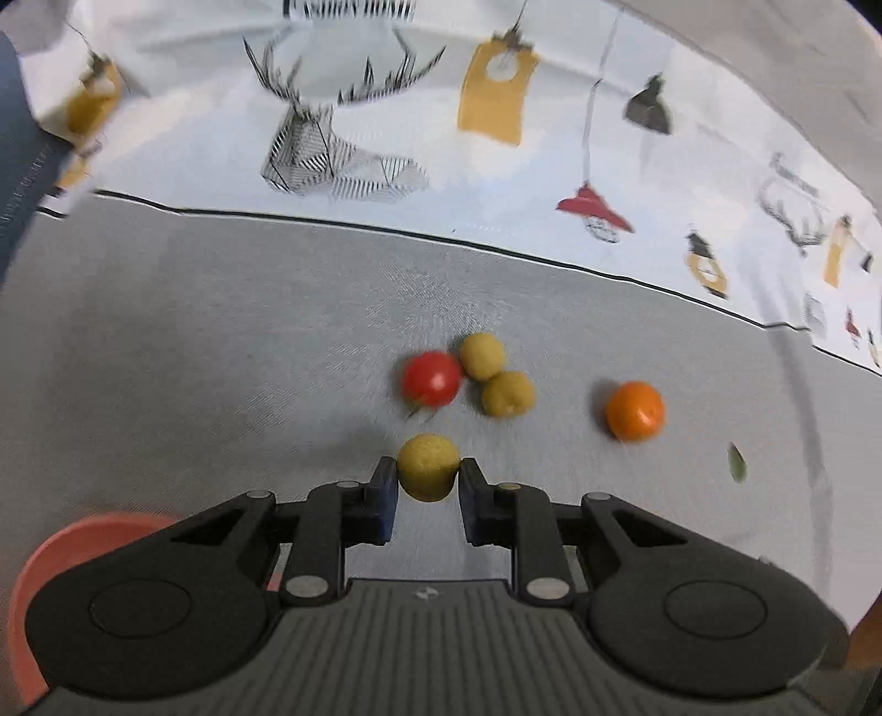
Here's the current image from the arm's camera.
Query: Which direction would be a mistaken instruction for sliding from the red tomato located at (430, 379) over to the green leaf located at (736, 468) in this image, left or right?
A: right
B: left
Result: B: left
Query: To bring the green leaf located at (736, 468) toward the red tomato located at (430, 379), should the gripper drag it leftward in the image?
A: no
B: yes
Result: B: yes
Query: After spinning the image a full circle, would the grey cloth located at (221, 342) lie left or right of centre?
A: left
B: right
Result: A: left
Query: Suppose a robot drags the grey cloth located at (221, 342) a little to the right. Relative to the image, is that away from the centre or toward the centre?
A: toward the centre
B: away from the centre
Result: A: toward the centre
